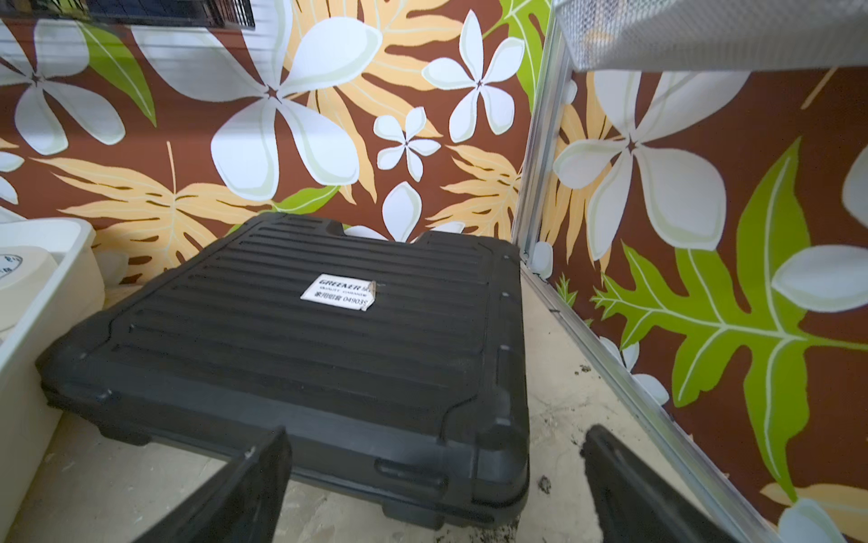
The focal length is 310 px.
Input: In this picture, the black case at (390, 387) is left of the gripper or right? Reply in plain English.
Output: Should be left.
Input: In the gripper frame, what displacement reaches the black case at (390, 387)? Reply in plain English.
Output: Move 2.9 centimeters to the left, 7.0 centimeters down and 8.9 centimeters forward.
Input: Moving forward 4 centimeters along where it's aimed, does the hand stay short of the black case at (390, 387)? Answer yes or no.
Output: Yes
